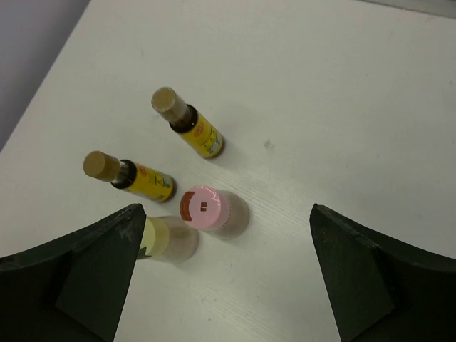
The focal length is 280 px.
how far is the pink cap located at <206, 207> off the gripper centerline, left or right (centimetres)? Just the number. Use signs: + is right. -2
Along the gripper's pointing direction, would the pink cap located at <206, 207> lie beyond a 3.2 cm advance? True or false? True.
